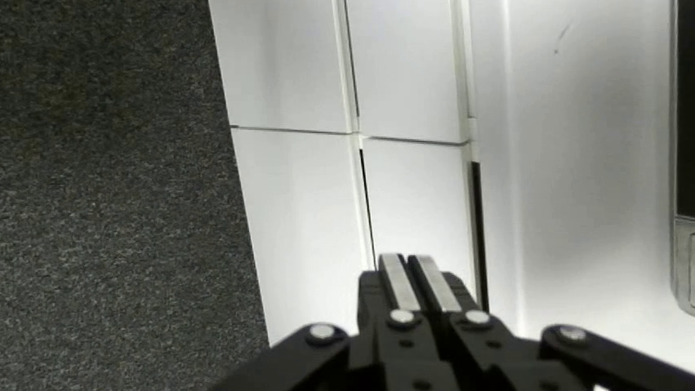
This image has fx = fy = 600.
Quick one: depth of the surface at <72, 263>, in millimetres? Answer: 1275
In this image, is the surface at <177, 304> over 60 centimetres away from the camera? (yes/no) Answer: yes
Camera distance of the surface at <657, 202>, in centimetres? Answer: 46
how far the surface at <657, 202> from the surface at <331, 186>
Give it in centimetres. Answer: 40
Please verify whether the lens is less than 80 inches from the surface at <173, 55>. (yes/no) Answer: yes
